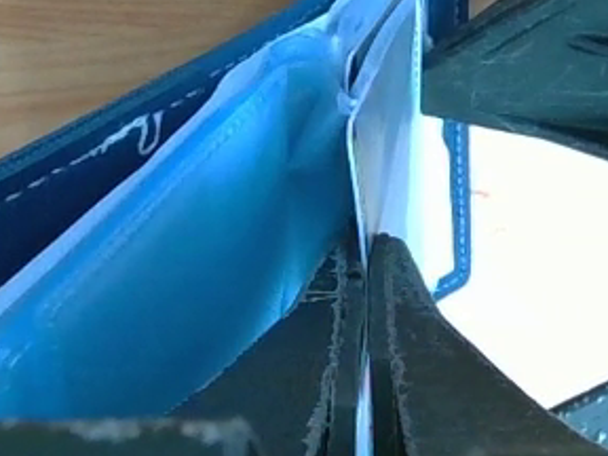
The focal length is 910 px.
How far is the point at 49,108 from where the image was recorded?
0.534 ft

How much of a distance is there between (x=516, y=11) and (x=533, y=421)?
0.114 m

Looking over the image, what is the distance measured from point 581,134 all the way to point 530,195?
0.201 feet

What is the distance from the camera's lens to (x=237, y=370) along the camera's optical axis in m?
0.092

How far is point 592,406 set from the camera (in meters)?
0.306

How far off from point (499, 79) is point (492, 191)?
0.057 m

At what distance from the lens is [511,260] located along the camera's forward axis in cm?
25.4

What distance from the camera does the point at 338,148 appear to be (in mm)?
133

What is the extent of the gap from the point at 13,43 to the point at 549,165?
147 mm

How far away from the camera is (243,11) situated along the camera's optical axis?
0.572ft

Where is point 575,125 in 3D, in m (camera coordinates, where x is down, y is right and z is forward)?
(-0.021, 0.057, 0.186)

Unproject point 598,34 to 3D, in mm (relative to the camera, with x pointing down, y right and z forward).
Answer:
(-38, 57, 171)

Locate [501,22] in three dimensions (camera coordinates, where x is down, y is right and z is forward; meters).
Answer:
(-0.041, 0.039, 0.177)

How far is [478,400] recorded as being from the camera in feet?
0.273

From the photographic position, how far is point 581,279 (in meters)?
0.276

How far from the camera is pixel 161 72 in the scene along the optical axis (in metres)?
0.171
